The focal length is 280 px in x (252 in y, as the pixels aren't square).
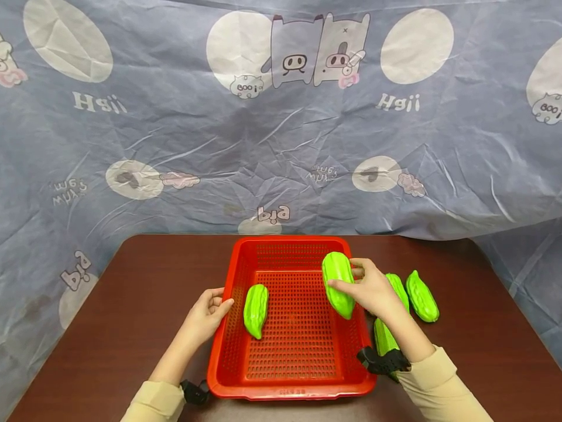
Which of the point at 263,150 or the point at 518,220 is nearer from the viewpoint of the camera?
the point at 518,220

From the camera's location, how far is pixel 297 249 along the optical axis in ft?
2.202

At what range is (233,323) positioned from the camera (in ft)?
1.765

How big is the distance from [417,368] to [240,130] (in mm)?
557

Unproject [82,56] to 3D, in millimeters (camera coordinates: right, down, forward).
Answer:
(-346, -301, 508)

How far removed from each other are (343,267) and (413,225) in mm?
379

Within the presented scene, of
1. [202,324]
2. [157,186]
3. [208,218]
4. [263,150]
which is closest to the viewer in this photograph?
[202,324]

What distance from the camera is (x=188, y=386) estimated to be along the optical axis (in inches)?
16.90

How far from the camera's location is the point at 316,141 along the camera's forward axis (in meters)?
0.654

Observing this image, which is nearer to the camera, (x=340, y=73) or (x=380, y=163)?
(x=340, y=73)

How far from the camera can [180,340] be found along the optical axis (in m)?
0.435

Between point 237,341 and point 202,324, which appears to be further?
point 237,341

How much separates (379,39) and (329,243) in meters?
0.472

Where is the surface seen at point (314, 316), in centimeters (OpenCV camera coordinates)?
(7.4, 25.8, 60.7)

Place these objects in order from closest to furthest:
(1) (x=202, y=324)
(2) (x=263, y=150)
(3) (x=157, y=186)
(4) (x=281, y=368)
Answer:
(1) (x=202, y=324)
(4) (x=281, y=368)
(2) (x=263, y=150)
(3) (x=157, y=186)

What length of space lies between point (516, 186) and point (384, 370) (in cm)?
40.0

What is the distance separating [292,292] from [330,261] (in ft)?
0.685

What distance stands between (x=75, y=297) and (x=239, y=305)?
372 millimetres

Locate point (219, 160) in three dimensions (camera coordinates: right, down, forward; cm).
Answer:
(-15.0, -13.6, 68.5)

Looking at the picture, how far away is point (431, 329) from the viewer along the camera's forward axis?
57.5cm

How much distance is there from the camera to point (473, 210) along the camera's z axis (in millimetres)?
544

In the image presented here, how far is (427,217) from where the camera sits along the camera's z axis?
0.662 m

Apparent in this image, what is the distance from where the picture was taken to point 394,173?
721 millimetres
